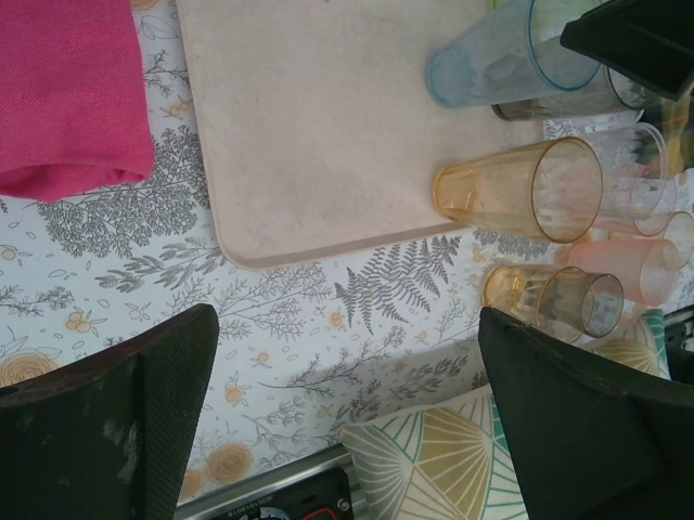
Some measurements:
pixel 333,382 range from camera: 16.8 in
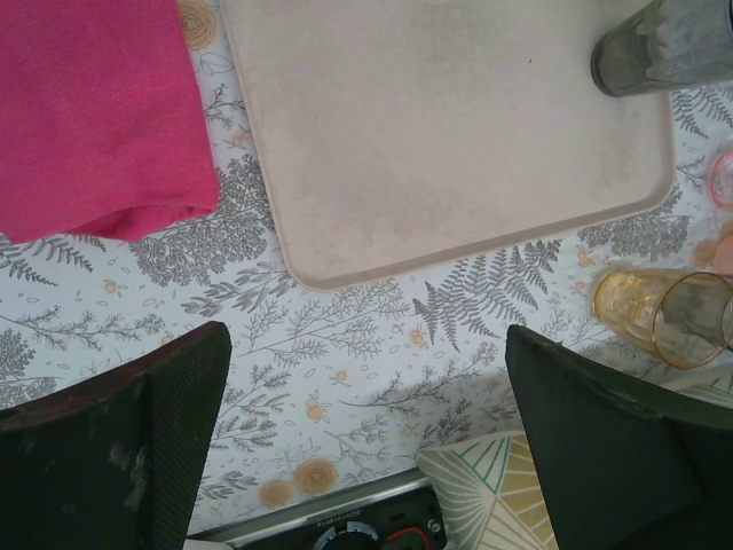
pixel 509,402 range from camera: 17.8 in
